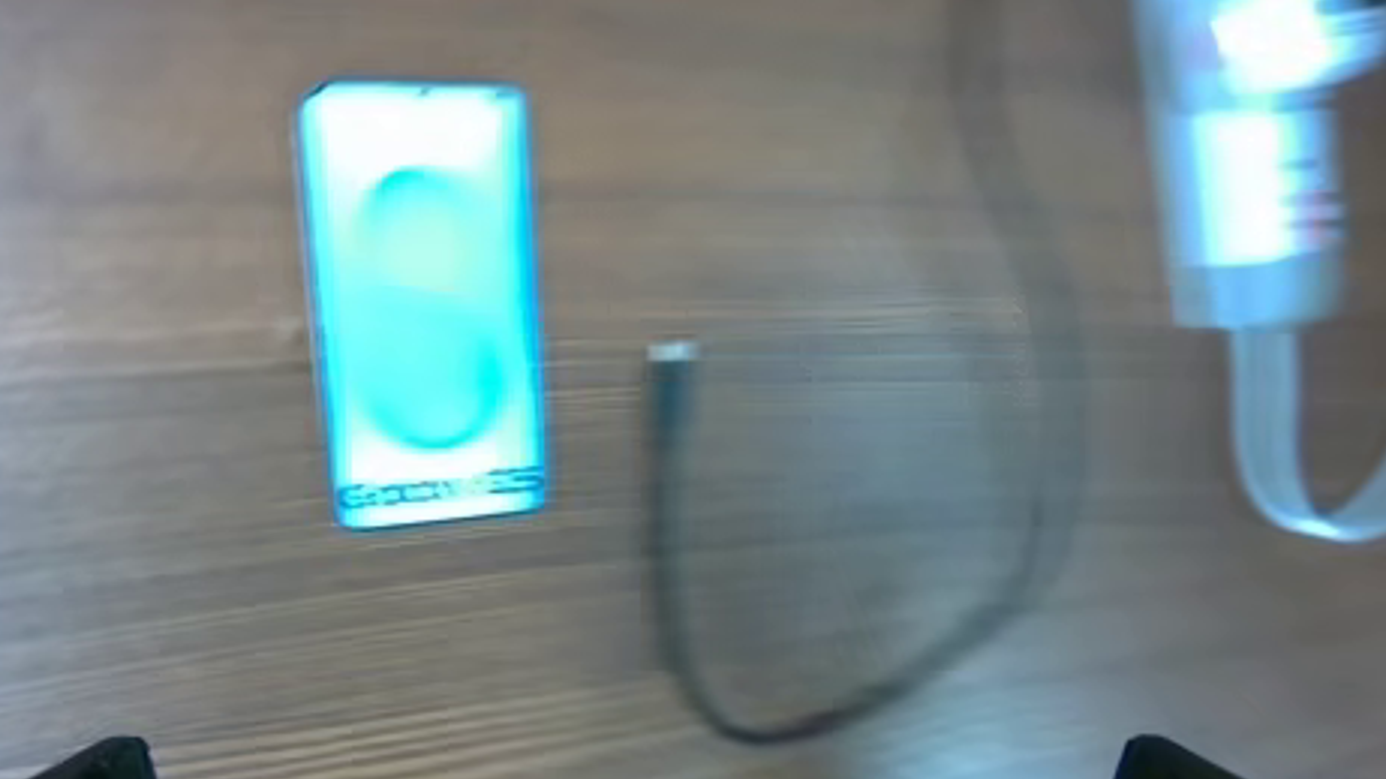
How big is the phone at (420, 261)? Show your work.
Physical span ≈ 14.7 cm
Endpoints: (409, 83), (438, 518)
Apparent span = √((438 - 409)² + (518 - 83)²) = 436 px
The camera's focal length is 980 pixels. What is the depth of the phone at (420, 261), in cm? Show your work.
Distance = focal length × physical span / apparent span = 980 × 14.7 / 436 = 33.0 cm
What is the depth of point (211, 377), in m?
0.314
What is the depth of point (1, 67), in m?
0.287
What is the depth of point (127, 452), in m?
0.307
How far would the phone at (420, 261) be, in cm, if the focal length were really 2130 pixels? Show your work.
Distance = focal length × physical span / apparent span = 2130 × 14.7 / 436 = 71.8 cm
